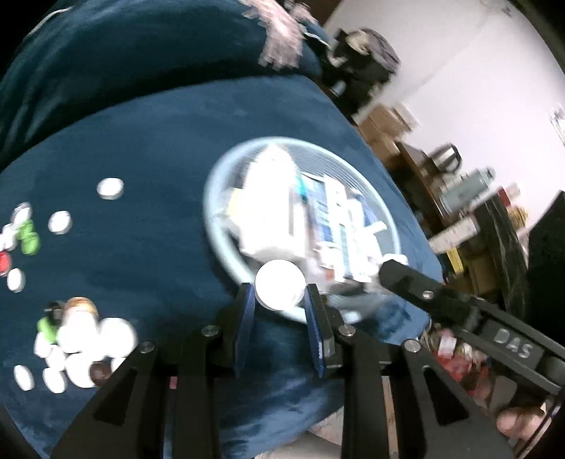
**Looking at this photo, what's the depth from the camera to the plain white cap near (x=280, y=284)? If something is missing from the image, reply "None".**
125 mm.

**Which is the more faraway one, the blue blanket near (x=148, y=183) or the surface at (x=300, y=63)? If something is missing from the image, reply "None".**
The surface at (x=300, y=63).

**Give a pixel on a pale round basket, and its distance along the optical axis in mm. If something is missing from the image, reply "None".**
(x=225, y=170), 245 mm

